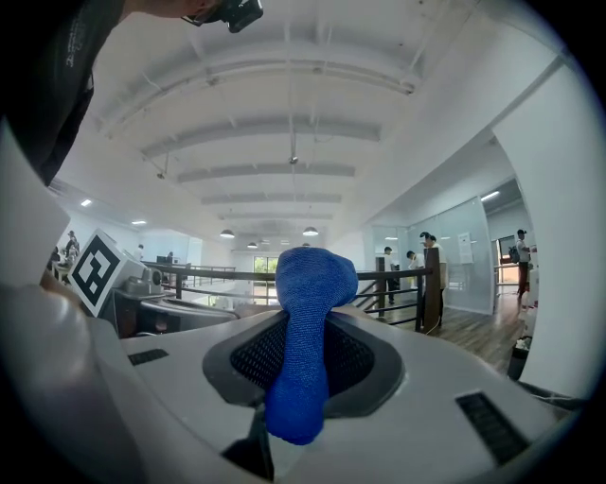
Q: How far from the camera would you say the blue cloth @ (308,285) is?
A. 0.1 meters
B. 0.2 meters
A: A
Q: does the spot at (358,141) sit closer to the lens than the spot at (288,311) does
A. Yes
B. No
A: B
Q: Find which of the spot at (296,275) and the spot at (386,233) lies farther from the camera.
A. the spot at (386,233)
B. the spot at (296,275)
A: A
Q: Can you measure the spot at (288,311) to the spot at (386,233)?
A. 7.4 meters
B. 11.7 meters
C. 4.6 meters
D. 18.6 meters
A: C
Q: Say whether the spot at (285,213) sits closer to the lens than the spot at (325,186) does.
A. No
B. Yes
A: A
